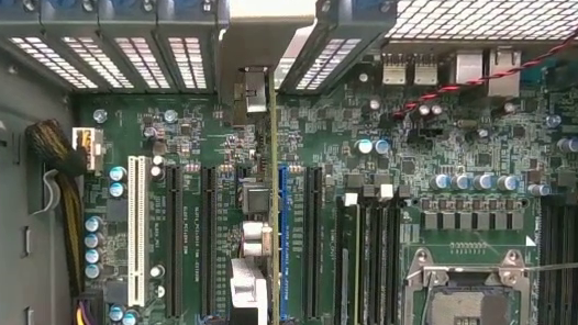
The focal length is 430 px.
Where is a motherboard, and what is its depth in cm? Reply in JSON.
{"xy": [411, 236], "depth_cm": 25.8}
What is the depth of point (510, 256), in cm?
25.9
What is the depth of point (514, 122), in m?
0.257
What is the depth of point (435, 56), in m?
0.239
